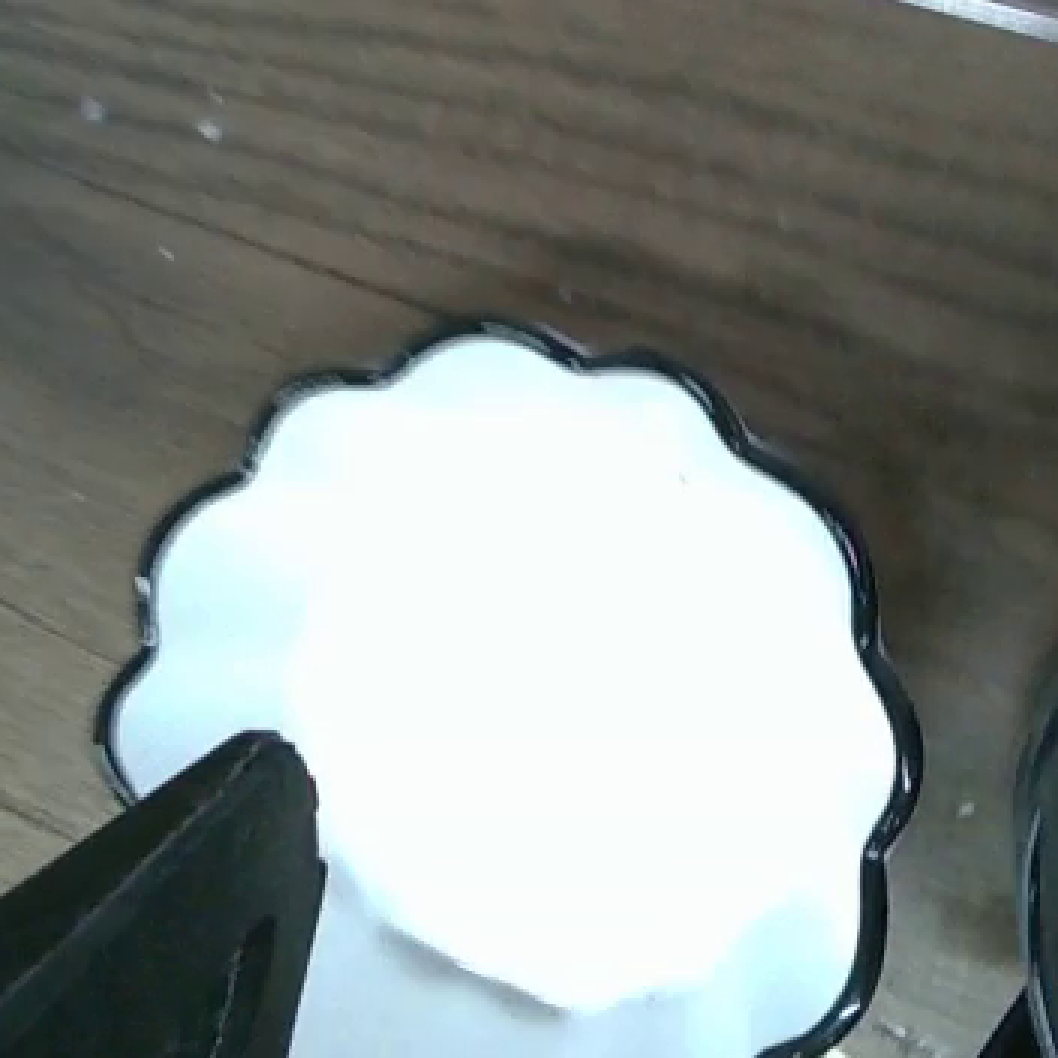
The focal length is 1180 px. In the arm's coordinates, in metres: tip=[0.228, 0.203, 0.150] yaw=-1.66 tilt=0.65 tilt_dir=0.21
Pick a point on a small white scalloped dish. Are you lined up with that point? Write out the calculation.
Small white scalloped dish: pixel (551, 626)
Where the gripper would land if lowered straight down: (814, 700)
Gap right in the picture ≈ -0.055 m
Gap up in the picture ≈ 0.011 m
Picture right, in the arm's axes = (cos(yaw), sin(yaw)) = (cos(-1.66), sin(-1.66)) = (-0.089, -0.996)
Picture up, in the arm's axes = (-sin(yaw), cos(yaw)) = (0.996, -0.089)
Move = gap right × picture right + gap up × picture up = -0.055 × (-0.089, -0.996) + 0.011 × (0.996, -0.089) = (0.016, 0.054) m
Goal = tip + move = (0.228, 0.203) + (0.016, 0.054) = (0.244, 0.257) m
Distance to move = √(0.016² + 0.054²) = 0.056 m
Lined up (within 0.02 m)? 0.056 ≥ 0.02, so no
